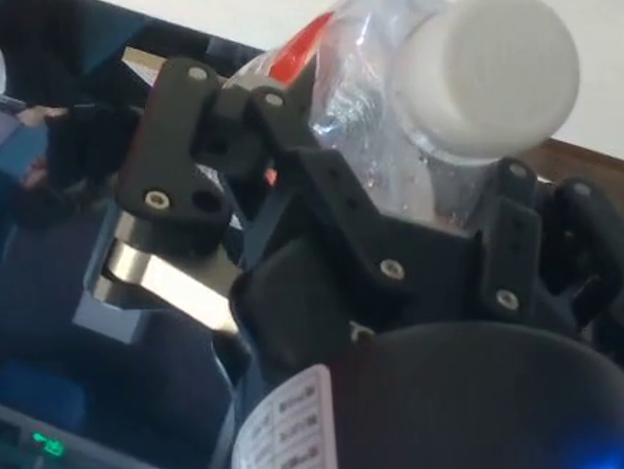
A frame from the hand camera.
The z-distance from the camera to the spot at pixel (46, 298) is 5.0 m.
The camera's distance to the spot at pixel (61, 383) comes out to 4.8 m.
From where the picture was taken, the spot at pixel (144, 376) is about 5.1 m away.
